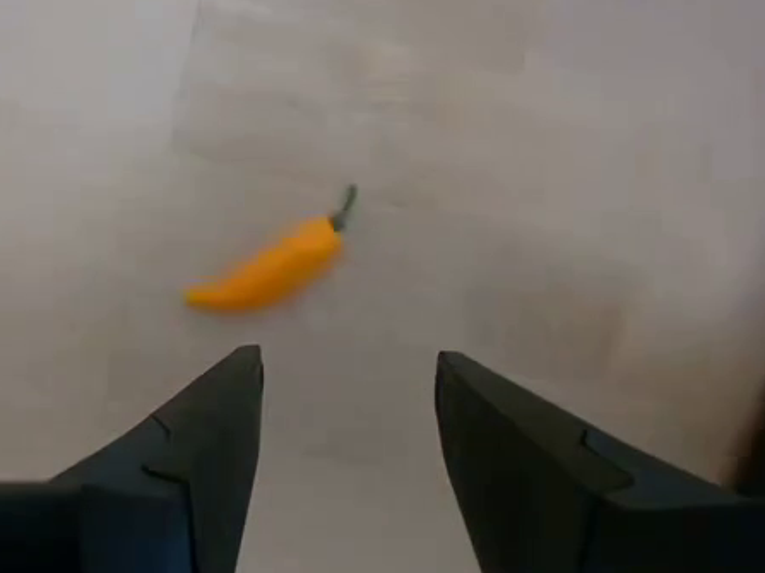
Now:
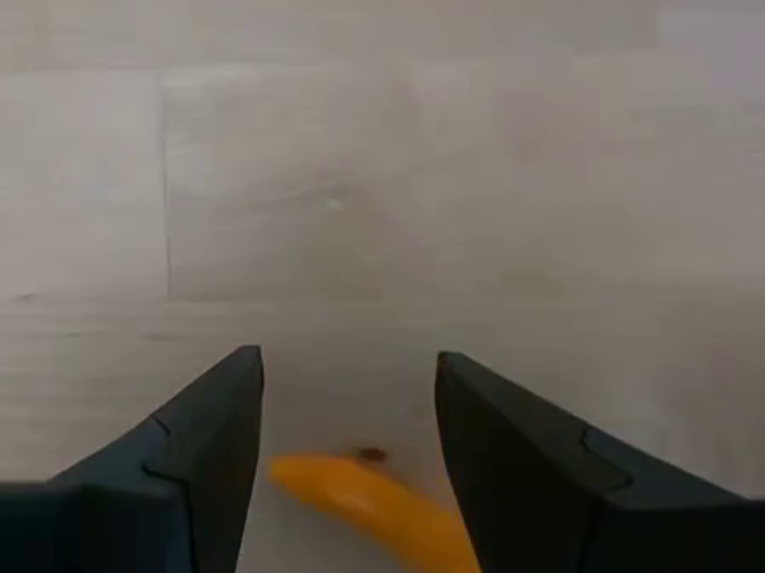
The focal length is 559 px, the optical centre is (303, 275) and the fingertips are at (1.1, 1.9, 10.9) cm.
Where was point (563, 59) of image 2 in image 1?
[466, 63]
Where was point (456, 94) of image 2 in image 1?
[392, 67]
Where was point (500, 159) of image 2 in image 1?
[410, 117]
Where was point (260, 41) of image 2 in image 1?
out of view
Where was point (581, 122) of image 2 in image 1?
[466, 107]
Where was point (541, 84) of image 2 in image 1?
[448, 76]
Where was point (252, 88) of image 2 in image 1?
[262, 22]
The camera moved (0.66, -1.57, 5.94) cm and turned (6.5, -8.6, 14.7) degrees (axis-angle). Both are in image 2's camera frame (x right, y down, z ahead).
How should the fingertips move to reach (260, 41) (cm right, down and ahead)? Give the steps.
Match in image 1: out of view, so can't triangulate
Depth ≈ 10.9 cm
Right of the camera = (x − centre x) × depth ÷ focal length = (260 − 303) × 10.9 ÷ 559 = -0.8 cm
Down from the camera = (y − centre y) × depth ÷ focal length = (41 − 275) × 10.9 ÷ 559 = -4.6 cm
Offset = (right, down, depth) − fingertips = (-0.8, -4.6, 10.9) − (1.1, 1.9, 10.9) = (-1.9, -6.5, 0.0) cm
If I closed now, would that point be between the fingertips? no
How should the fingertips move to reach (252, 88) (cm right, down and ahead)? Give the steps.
Match in image 1: (262, 22)
Lens distortion: small
With the camera's turn undone = (262, 22) rotated by (-6.5, 8.6, -14.7) degrees = (293, 103)
Parallax in x = 293 − 252 = 41 px
Pixels from centre = 293 − 303 = -10 px
Depth = (focal length × move right − pixels from centre × move ahead) ÷ parallax = (559 × 0.66 − (-10) × 5.94) ÷ 41 = (368.94 − (-59.4)) ÷ 41 = 428.34 ÷ 41 = 10.4 cm
Right of the camera = (x − centre x) × depth ÷ focal length = (252 − 303) × 10.4 ÷ 559 = -0.9 cm
Down from the camera = (y − centre y) × depth ÷ focal length = (88 − 275) × 10.4 ÷ 559 = -3.5 cm
Offset = (right, down, depth) − fingertips = (-0.9, -3.5, 10.4) − (1.1, 1.9, 10.9) = (-2.0, -5.4, -0.5) cm
If I closed now, would that point be between the fingertips? no
